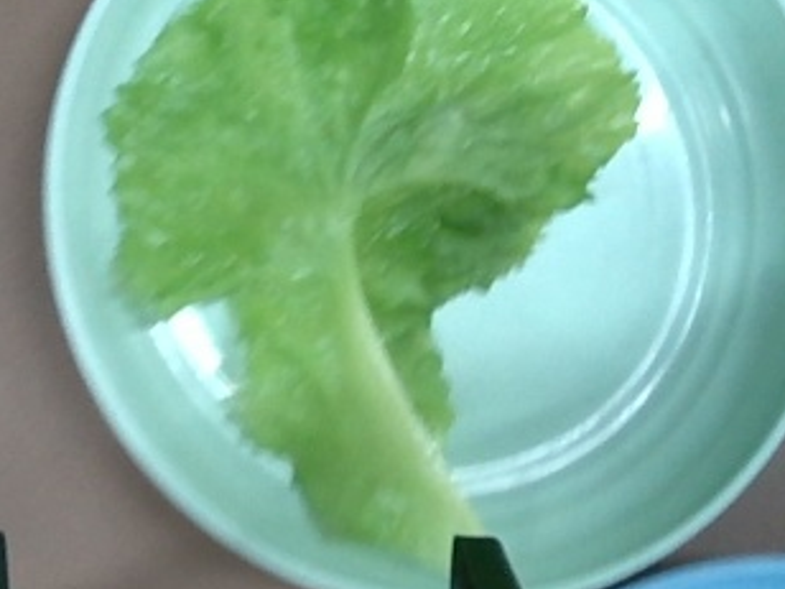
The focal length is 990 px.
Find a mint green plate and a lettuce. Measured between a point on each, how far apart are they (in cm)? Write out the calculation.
Mint green plate: pixel (633, 373), depth ~ 26.2 cm
Lettuce: pixel (350, 138), depth ~ 24.3 cm
Gap in the image plane ~ 9.7 cm
Depth gap = 26.2 - 24.3 = 1.9 cm
Total distance = sqrt(gap in the image plane**2 + depth gap**2) = sqrt(9.7**2 + 1.9**2) = 9.9 cm
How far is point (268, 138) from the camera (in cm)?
24.4
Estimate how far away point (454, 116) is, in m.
0.243
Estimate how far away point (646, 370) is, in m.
0.262
